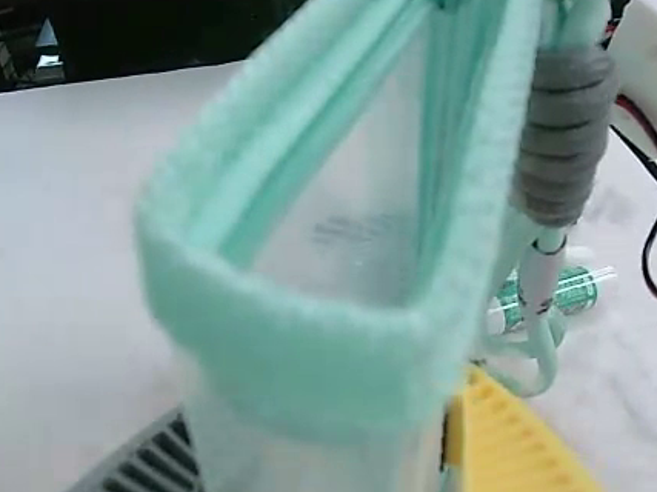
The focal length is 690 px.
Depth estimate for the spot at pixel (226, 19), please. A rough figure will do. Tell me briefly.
The spot at pixel (226, 19) sits 68 cm from the camera.
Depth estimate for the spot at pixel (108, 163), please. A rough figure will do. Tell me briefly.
The spot at pixel (108, 163) sits 42 cm from the camera.
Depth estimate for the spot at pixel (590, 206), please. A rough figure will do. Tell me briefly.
The spot at pixel (590, 206) sits 39 cm from the camera.
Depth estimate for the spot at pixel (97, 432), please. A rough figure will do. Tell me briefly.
The spot at pixel (97, 432) sits 28 cm from the camera.
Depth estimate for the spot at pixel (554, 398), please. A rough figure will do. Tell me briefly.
The spot at pixel (554, 398) sits 30 cm from the camera.
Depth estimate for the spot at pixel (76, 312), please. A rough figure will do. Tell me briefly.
The spot at pixel (76, 312) sits 33 cm from the camera.
